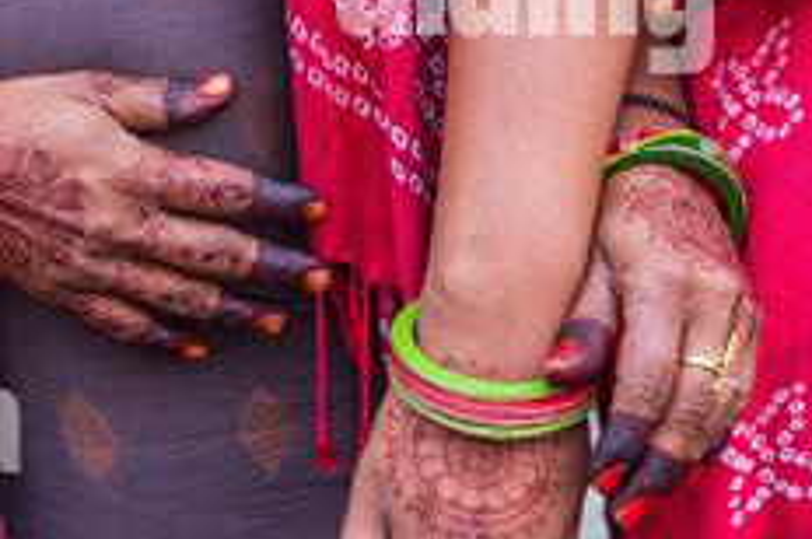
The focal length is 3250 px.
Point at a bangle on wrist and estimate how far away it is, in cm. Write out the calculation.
Location: (477, 393)
Edges: (390, 362), (575, 425)
Size in pixels = √((575 − 390)² + (425 − 362)²) = 195 px
True size ≈ 6.8 cm
Distance from the camera = focal length × true size / size in pixels = 3250 × 6.8 / 195 = 113.3 cm
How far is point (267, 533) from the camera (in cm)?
134.7
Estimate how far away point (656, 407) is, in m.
1.113
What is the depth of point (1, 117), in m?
1.277
